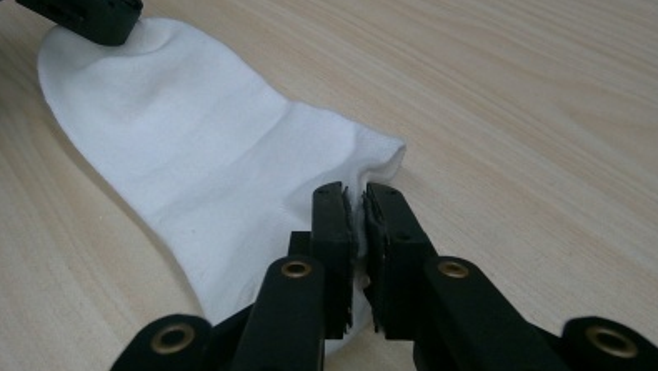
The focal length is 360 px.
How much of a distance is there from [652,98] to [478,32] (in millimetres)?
88

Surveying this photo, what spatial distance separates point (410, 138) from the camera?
0.16 metres

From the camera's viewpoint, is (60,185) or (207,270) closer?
(207,270)

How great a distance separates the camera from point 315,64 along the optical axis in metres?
0.19

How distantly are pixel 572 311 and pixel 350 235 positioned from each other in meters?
0.10

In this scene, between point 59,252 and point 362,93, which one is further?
point 362,93

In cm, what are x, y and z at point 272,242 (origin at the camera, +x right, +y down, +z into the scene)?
(-1.7, 1.7, 11.0)

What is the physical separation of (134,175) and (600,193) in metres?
0.19

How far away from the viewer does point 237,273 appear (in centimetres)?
10.6

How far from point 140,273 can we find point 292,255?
0.280 ft

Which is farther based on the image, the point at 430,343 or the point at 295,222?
the point at 295,222

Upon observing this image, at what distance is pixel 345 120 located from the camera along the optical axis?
0.458 ft

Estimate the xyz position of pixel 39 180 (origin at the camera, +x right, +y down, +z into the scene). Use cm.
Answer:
(-12.3, -0.2, 15.0)

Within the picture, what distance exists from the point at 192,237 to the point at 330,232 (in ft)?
0.19

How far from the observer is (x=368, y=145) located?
129mm

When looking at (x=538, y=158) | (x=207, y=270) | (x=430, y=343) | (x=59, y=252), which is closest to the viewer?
(x=430, y=343)

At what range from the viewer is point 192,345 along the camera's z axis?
5.3 centimetres

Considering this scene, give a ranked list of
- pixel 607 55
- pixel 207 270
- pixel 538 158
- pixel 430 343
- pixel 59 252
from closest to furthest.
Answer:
pixel 430 343 < pixel 207 270 < pixel 59 252 < pixel 538 158 < pixel 607 55

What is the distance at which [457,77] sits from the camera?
0.597 feet

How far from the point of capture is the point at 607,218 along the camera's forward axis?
0.14m

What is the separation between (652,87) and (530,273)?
12.7 cm

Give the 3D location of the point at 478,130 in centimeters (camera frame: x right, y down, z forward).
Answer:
(6.8, -2.5, 16.5)

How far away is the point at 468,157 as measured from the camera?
0.16 m
